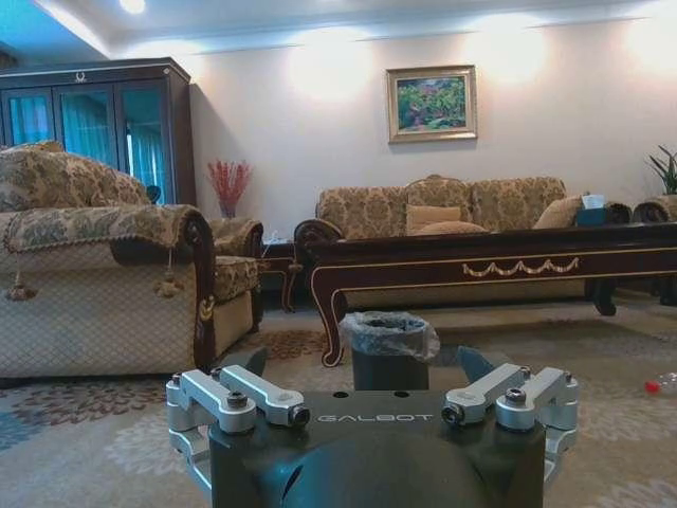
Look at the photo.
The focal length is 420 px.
Which one is less deep in the scene, the spot at pixel [19, 434] or the spot at pixel [507, 102]? Answer in a sentence.

Looking at the spot at pixel [19, 434] and the spot at pixel [507, 102], what sits nearer the lens is the spot at pixel [19, 434].

Which one is less deep in the scene, the spot at pixel [56, 164] or the bin at [388, 350]? Answer in a sentence.

Looking at the spot at pixel [56, 164] and the bin at [388, 350], what sits nearer the lens is the bin at [388, 350].

Which one is less deep in the scene, the spot at pixel [78, 186] or the spot at pixel [276, 285]? Answer in a sentence.

Looking at the spot at pixel [78, 186] and the spot at pixel [276, 285], what sits nearer the lens is the spot at pixel [78, 186].

Give me the depth of the spot at pixel [95, 26]. Answer in m. Answer in a sentence.

The distance between the lens and the spot at pixel [95, 26] is 3.6 m.

please estimate depth for the spot at pixel [333, 149]
Answer in m. Answer in a sentence.

The camera is separated from the spot at pixel [333, 149] by 3.8 m.

